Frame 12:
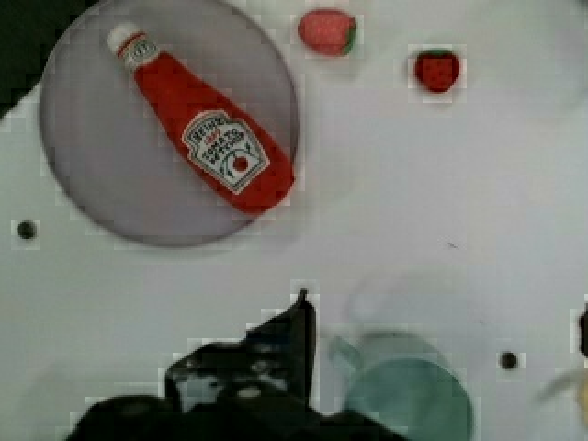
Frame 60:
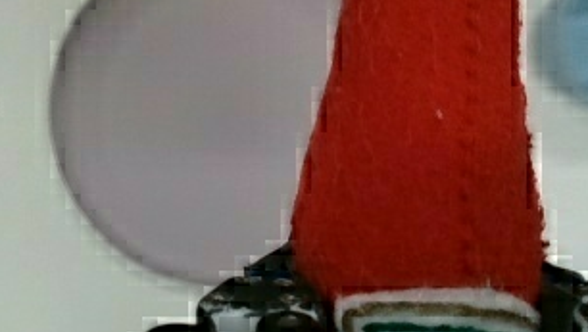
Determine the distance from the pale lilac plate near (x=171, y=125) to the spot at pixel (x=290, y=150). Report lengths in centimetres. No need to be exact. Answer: Roughly 9 centimeters in a straight line.
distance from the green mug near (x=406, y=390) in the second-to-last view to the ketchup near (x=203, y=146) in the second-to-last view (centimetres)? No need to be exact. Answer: Estimated: 29 centimeters.
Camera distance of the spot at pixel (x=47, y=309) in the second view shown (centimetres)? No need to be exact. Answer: Approximately 42 centimeters.
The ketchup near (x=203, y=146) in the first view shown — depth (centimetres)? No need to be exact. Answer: Maybe 48 centimeters.
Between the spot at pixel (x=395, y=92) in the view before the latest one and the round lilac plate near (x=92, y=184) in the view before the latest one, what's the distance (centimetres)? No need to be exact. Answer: About 30 centimeters, straight-line.
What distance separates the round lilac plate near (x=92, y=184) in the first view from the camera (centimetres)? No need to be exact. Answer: It's roughly 55 centimeters from the lens.
